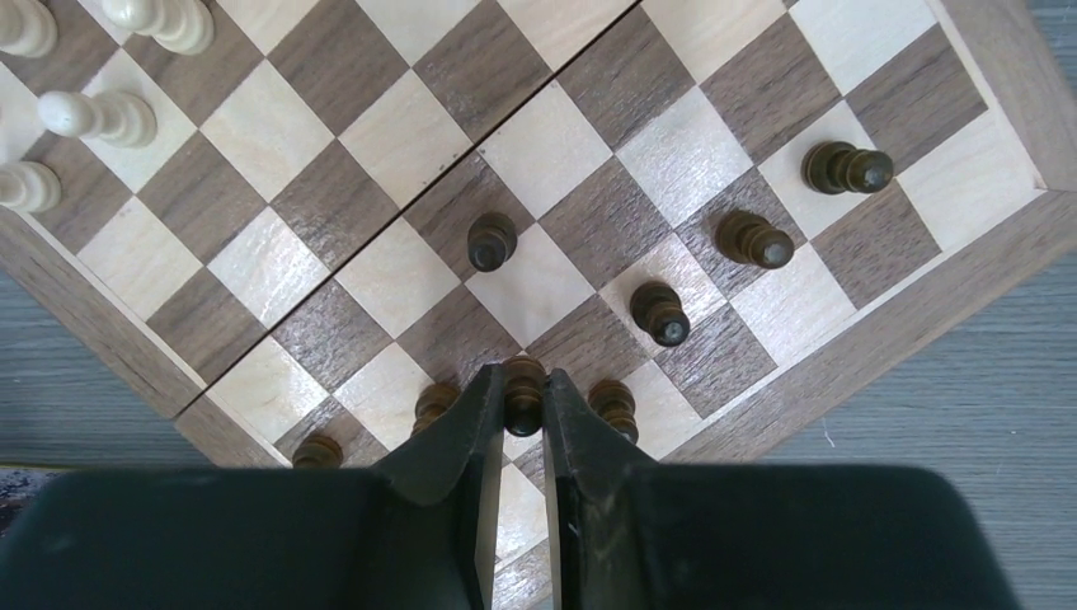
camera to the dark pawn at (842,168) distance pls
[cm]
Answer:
Roughly 14.6 centimeters from the viewpoint.
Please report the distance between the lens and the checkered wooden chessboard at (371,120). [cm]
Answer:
About 16.2 centimeters.
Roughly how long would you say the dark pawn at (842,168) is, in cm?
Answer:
It measures roughly 2.4 centimeters.
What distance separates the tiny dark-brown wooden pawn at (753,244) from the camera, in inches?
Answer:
Approximately 5.8 inches.
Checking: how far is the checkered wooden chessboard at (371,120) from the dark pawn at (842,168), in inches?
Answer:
Just about 5.2 inches.
